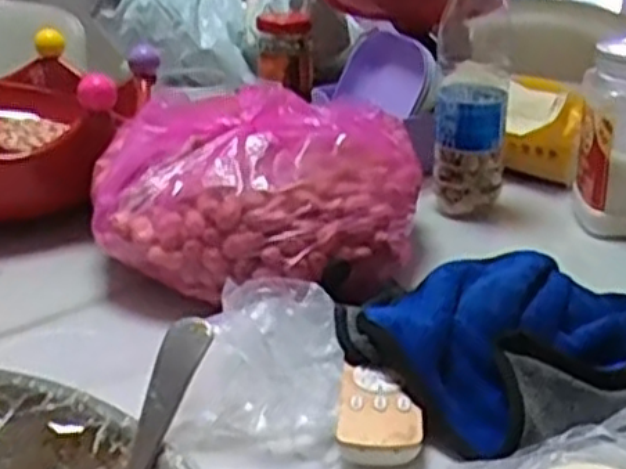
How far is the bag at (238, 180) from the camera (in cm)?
66.6
